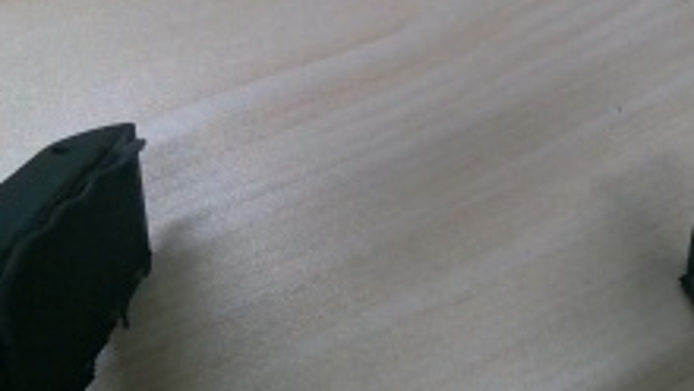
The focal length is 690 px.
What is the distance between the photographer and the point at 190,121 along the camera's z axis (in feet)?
0.37

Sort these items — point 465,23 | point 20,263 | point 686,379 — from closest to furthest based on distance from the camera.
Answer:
1. point 20,263
2. point 686,379
3. point 465,23

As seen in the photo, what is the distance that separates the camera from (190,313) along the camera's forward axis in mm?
101

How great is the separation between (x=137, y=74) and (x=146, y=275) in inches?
1.46

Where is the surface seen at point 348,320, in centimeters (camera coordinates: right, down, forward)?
(0.0, 1.8, 10.0)

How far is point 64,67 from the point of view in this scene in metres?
0.12

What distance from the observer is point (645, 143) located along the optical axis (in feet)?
0.36

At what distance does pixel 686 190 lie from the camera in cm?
10.7

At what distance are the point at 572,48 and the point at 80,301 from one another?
89 millimetres

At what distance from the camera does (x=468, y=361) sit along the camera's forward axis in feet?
0.32

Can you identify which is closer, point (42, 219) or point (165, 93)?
point (42, 219)

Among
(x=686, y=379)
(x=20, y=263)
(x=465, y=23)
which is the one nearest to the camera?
(x=20, y=263)

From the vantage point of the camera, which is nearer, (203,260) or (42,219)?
(42,219)

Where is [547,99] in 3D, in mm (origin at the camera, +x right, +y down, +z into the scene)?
(34, -16, 114)

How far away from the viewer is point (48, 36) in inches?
4.75

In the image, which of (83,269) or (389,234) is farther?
(389,234)

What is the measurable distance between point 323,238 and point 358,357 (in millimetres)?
18

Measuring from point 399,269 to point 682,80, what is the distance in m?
0.06

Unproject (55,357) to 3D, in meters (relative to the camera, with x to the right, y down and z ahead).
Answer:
(-0.029, 0.016, 0.069)

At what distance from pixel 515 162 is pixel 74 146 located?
0.215 feet

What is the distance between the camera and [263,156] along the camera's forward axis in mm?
111

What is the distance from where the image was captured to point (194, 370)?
0.321 feet

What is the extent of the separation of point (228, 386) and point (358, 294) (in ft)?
0.07
